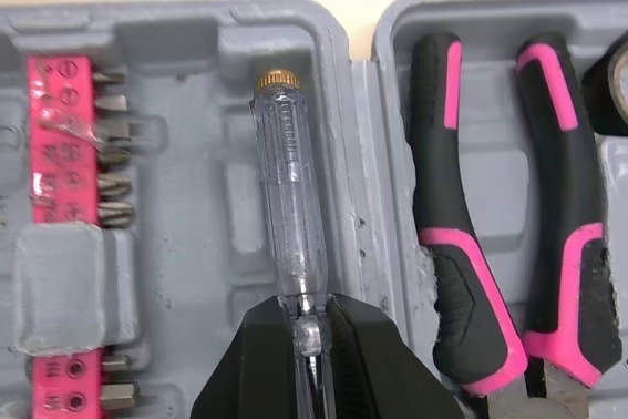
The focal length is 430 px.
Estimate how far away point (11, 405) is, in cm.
10.3
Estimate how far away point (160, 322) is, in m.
0.117
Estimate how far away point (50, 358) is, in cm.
10.3
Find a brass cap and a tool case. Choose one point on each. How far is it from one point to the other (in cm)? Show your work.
Brass cap: at (279, 77), depth ~ 11.5 cm
Tool case: at (191, 60), depth ~ 12.4 cm
Gap across the image ~ 2.7 cm
Depth gap = 12.4 - 11.5 = 0.9 cm
Straight-line distance = sqrt(gap across the image**2 + depth gap**2) = sqrt(2.7**2 + 0.9**2) = 2.8 cm
